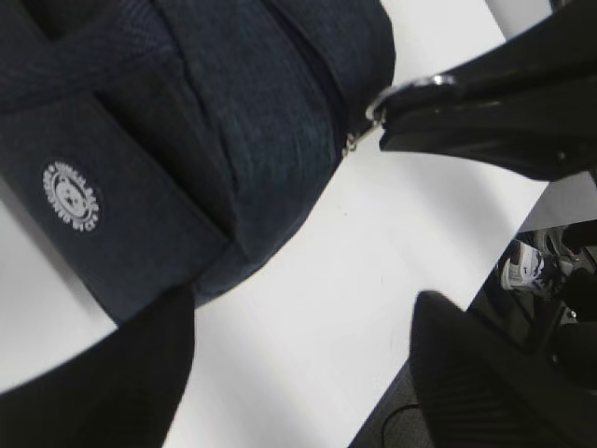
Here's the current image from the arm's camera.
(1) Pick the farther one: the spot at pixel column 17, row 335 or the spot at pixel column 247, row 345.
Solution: The spot at pixel column 247, row 345.
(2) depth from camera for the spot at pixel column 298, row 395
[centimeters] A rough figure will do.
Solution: About 35 centimeters.
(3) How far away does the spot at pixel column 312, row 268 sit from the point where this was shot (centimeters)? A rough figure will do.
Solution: About 38 centimeters.
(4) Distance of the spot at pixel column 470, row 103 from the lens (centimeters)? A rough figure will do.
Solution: About 14 centimeters.
